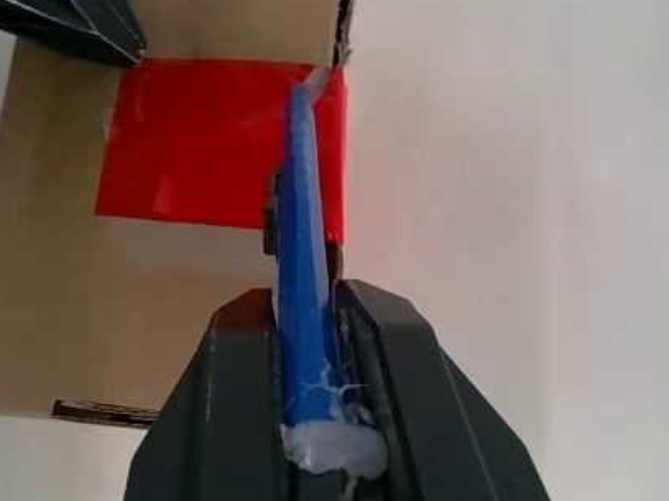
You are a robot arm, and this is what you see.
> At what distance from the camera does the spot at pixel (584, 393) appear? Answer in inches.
8.6 inches
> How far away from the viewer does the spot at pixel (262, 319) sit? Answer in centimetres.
7.7 centimetres
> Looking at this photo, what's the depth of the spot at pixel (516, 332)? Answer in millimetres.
222 millimetres
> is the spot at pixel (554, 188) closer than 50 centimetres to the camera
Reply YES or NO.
YES
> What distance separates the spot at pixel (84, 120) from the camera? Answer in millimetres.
165 millimetres
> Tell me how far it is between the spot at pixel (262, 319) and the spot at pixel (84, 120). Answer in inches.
4.5 inches
